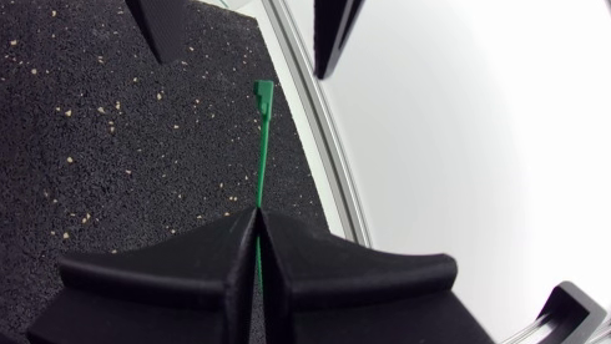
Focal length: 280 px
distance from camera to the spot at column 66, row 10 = 161 millimeters.
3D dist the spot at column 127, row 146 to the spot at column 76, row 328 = 223 millimeters.
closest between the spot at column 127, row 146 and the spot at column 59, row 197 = The spot at column 59, row 197.
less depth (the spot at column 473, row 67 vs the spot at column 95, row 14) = The spot at column 95, row 14.
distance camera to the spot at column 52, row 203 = 144 millimeters.
